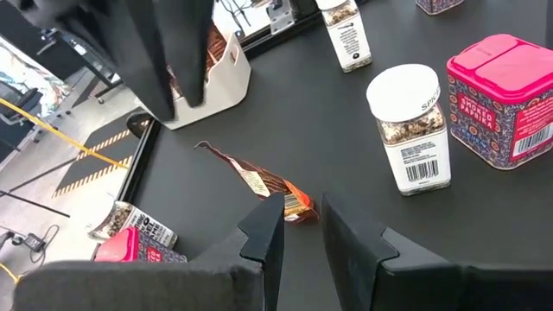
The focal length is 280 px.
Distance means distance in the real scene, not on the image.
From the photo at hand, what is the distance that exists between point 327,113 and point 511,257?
239mm

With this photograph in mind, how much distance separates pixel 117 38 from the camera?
0.139 m

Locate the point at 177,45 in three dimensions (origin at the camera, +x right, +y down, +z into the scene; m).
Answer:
(-0.066, -0.074, 0.182)

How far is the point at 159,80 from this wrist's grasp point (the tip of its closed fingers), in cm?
10.3

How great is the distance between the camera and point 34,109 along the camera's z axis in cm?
459.7

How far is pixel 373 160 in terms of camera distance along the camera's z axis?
0.950 ft

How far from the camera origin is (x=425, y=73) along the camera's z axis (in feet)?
0.595

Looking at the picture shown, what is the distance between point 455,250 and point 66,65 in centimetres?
609.3

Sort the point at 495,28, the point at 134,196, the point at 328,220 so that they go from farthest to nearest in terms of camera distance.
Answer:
the point at 134,196 → the point at 495,28 → the point at 328,220

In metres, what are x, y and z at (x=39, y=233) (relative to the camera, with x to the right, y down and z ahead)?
(-2.149, 0.675, 2.486)

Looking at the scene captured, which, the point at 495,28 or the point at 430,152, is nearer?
the point at 430,152

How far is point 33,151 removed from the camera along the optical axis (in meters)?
4.266

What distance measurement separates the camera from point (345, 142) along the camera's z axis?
1.056 ft

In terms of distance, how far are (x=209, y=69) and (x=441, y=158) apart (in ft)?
1.203

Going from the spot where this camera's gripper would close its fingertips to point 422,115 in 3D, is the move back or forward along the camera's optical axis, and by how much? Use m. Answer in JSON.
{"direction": "forward", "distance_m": 0.072}

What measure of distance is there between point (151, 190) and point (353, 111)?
33.0 centimetres

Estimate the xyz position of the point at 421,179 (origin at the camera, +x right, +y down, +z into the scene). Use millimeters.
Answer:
(116, 17, 226)

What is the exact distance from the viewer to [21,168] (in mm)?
4012

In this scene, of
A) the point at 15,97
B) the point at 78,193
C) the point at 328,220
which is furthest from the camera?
the point at 15,97

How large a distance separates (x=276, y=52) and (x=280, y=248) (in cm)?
52.1

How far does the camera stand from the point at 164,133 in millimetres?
550

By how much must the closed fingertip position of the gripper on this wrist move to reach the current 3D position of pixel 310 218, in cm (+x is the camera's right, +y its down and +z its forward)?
(2.2, 4.0, 16.9)

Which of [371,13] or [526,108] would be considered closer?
[526,108]

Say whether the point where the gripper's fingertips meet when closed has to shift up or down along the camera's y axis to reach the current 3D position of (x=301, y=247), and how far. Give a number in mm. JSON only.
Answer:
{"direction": "down", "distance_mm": 65}

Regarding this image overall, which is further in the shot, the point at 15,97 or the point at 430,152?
the point at 15,97

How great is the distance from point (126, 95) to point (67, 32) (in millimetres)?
4321

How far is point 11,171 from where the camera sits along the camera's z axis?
13.545ft
